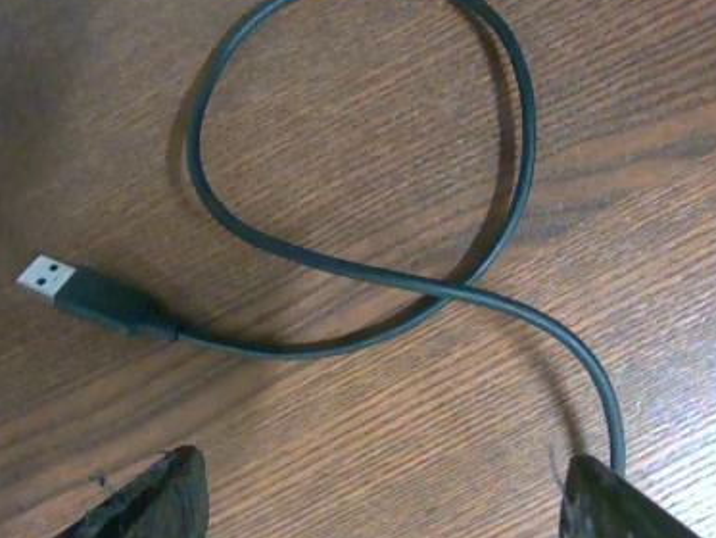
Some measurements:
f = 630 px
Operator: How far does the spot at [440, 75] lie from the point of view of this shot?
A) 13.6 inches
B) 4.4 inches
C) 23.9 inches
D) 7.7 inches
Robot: D
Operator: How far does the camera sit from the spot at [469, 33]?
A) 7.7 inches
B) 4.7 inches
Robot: A
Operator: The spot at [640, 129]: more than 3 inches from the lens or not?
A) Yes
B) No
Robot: A
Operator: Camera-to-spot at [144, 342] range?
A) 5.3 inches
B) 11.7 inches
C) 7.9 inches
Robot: C
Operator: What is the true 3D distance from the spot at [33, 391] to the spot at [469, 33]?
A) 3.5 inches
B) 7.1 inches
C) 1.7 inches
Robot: B
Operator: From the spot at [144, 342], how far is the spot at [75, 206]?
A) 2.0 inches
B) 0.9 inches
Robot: A
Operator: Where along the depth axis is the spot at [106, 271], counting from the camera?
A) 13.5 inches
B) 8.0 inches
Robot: B
